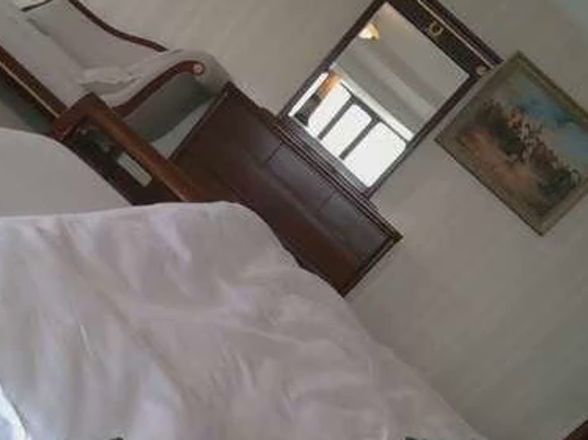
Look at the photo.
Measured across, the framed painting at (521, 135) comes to 79.7 centimetres.
